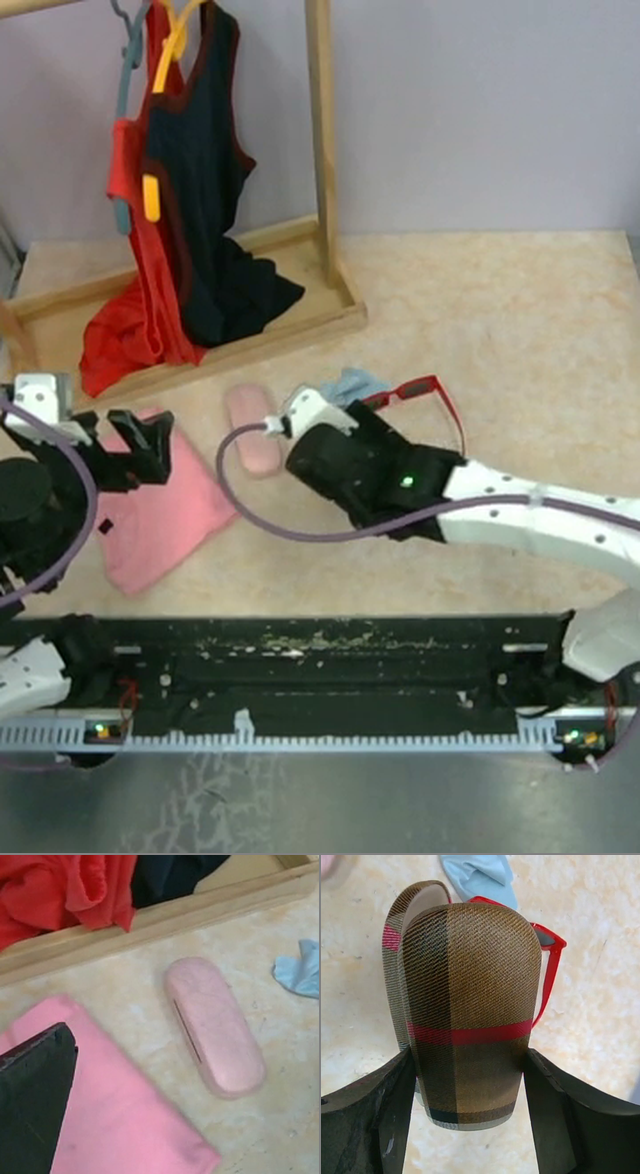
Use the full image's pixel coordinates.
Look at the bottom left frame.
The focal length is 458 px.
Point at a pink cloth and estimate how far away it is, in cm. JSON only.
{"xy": [108, 1139], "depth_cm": 39.3}
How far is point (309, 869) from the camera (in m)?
0.59
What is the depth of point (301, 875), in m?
0.59
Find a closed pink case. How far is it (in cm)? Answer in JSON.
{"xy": [213, 1028], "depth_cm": 45.7}
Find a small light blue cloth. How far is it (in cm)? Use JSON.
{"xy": [316, 971], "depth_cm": 54.1}
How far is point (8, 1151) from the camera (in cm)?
10.1
